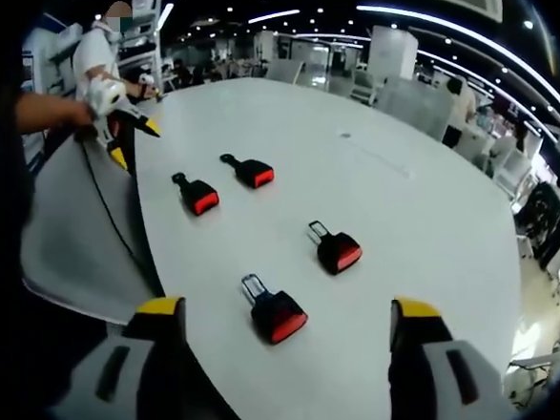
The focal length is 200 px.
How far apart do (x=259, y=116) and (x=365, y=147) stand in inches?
15.92

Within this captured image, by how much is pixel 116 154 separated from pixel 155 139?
0.338 metres

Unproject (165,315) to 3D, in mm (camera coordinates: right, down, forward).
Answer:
(-61, 56, 85)

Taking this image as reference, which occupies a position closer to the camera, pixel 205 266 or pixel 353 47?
pixel 205 266

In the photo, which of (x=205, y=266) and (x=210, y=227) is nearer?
(x=205, y=266)

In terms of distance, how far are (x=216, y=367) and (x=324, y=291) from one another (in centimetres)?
16.2

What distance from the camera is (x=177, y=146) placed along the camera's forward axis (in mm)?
518

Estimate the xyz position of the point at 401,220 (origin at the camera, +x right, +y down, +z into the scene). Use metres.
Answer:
(0.234, 0.019, 0.340)

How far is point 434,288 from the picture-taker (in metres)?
0.233

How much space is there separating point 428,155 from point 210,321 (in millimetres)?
846

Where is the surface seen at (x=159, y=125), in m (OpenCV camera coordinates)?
(-0.494, -0.351, 0.675)

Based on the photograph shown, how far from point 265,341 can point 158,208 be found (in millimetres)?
293

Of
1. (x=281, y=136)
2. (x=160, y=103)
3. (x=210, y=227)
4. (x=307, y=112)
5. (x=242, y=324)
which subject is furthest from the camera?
(x=160, y=103)

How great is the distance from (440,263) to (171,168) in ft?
1.979

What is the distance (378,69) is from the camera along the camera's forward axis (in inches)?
135.37

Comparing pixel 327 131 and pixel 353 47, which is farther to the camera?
pixel 353 47

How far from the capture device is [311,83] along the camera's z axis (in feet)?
13.442

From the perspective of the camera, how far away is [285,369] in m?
0.166

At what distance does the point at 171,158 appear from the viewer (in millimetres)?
463

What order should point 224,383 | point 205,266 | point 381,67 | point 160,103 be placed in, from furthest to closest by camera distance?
point 381,67, point 160,103, point 205,266, point 224,383

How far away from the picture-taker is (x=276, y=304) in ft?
0.661

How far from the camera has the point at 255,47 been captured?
4047 millimetres

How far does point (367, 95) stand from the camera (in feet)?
8.443
